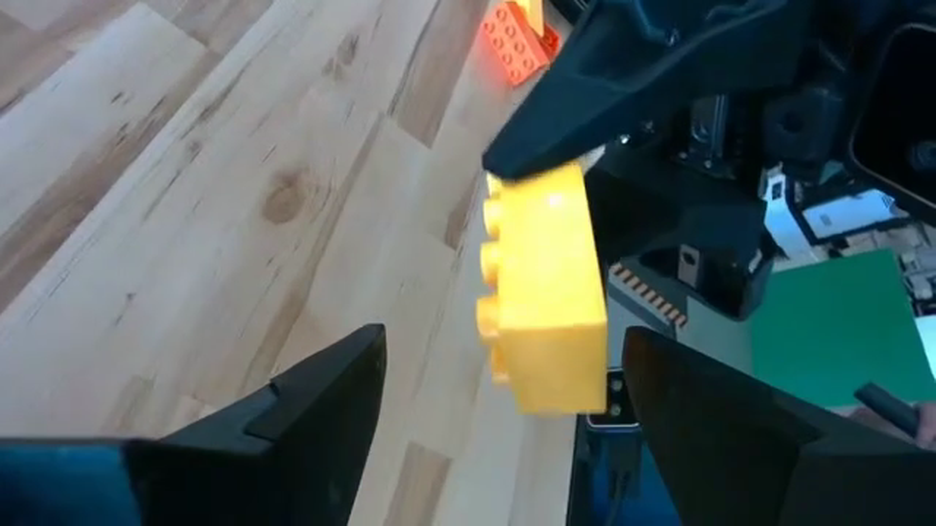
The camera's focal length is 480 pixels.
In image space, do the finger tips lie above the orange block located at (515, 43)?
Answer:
No.
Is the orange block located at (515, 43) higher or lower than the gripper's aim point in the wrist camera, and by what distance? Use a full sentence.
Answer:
The up/down move of the end effector in its own frame that lines it up with the orange block located at (515, 43) is 10.1 cm up.
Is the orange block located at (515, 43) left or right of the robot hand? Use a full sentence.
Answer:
The orange block located at (515, 43) lies to the gripper's right.
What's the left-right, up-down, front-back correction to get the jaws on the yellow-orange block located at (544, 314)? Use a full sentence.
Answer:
The end effector reaches the yellow-orange block located at (544, 314) with its fingertips after moving 0.4 cm to the right, 1.5 cm up and 1.2 cm back.
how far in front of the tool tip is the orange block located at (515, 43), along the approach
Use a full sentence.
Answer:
Only counting the approach direction, the orange block located at (515, 43) is forward of the fingertip plane by 37.5 cm.
